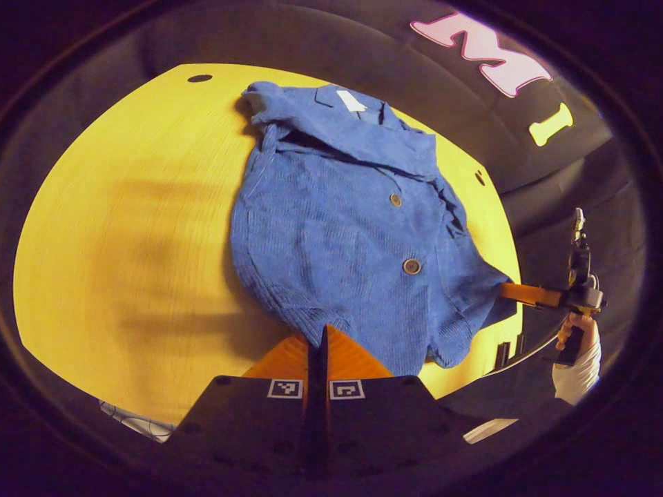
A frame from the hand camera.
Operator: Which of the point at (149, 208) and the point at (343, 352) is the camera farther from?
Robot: point at (149, 208)
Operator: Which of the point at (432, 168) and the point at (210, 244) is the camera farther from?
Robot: point at (432, 168)
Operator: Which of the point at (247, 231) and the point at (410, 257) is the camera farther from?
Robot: point at (410, 257)
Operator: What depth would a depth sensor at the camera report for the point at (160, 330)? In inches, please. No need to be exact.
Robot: 6
